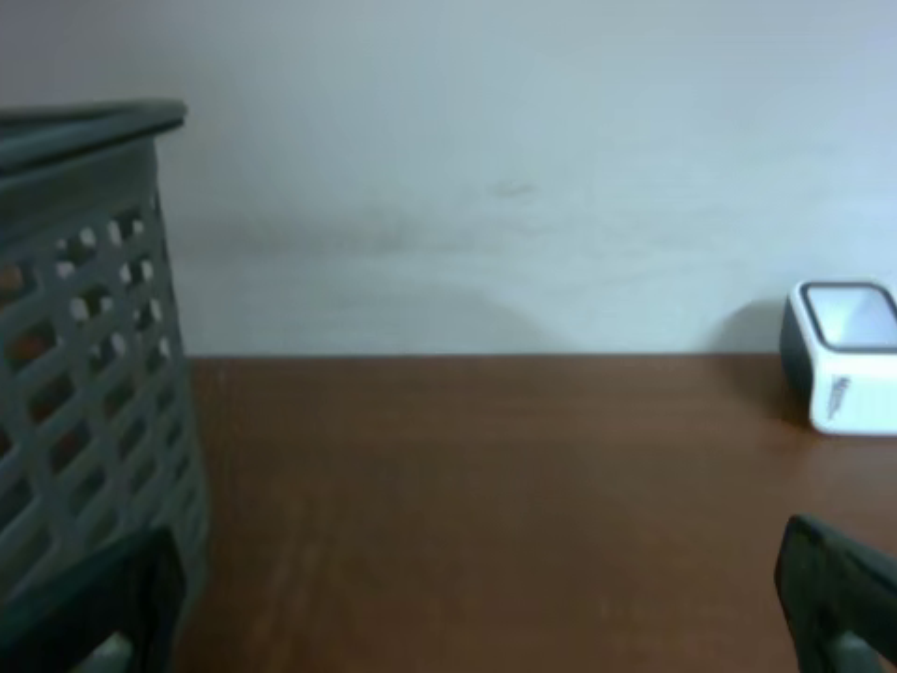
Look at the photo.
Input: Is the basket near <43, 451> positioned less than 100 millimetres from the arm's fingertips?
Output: No
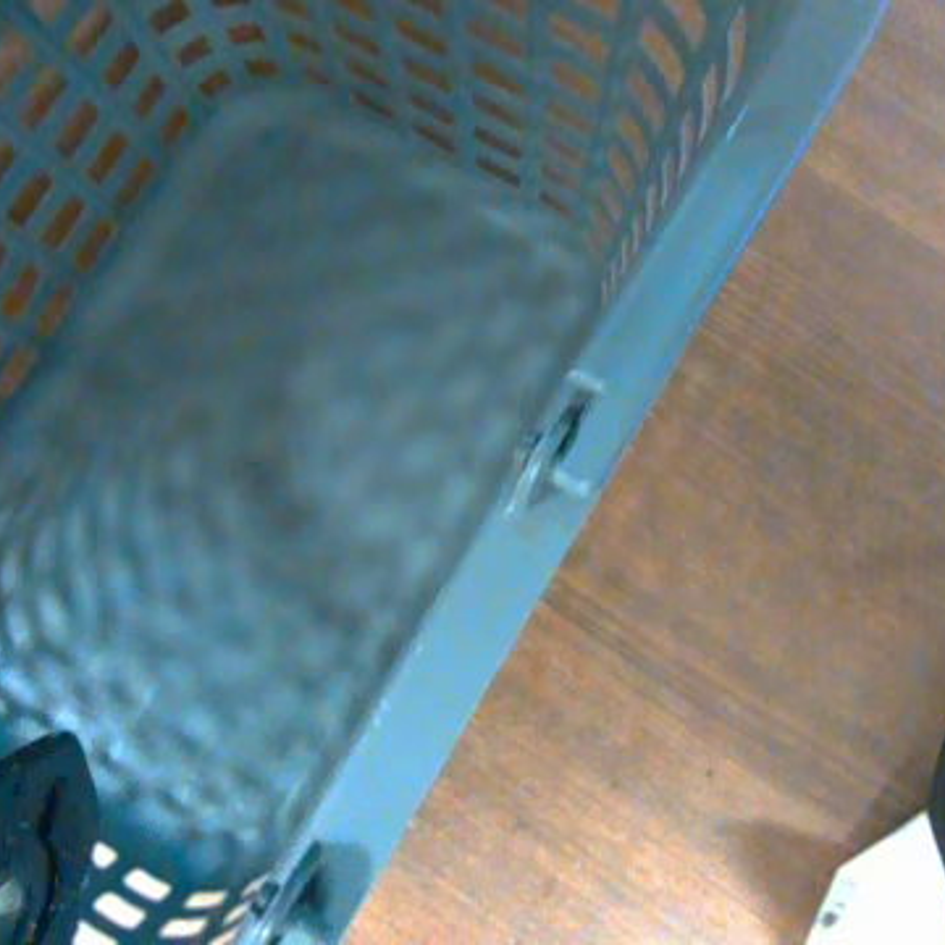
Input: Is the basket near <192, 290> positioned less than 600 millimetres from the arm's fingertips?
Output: Yes
